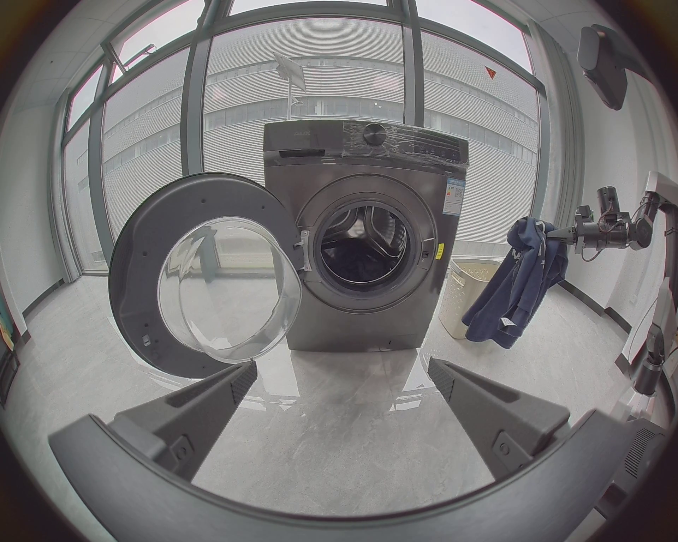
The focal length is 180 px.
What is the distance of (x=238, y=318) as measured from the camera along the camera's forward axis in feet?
1.173

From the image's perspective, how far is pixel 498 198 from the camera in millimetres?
1196

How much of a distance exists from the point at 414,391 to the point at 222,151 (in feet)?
5.726

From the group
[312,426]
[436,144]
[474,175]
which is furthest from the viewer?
[474,175]

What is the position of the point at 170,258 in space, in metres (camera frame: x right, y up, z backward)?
(-0.273, 0.018, -0.232)

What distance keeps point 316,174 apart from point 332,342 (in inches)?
24.13

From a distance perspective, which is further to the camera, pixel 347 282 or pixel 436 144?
pixel 347 282

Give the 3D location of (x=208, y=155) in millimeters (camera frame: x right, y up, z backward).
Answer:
(-940, 824, -1011)

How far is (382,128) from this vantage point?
1.266 feet

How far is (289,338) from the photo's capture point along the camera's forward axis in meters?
0.708

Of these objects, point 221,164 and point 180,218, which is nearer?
point 180,218

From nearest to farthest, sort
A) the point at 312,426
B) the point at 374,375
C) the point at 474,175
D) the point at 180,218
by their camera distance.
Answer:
the point at 180,218
the point at 312,426
the point at 374,375
the point at 474,175

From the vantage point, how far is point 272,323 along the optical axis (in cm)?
41.0

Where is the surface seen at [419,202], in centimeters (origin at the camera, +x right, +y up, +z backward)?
(23.1, 19.6, -48.7)

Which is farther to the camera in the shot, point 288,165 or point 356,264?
point 356,264

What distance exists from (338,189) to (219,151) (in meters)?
1.174

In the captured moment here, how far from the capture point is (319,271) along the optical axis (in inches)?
22.90

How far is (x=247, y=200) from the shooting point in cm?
32.9

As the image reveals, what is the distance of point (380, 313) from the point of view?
652 mm

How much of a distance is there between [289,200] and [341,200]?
0.474 feet

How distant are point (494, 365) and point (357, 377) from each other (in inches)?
25.58

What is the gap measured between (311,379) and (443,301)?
0.764 m

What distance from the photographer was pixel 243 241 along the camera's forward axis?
0.327m
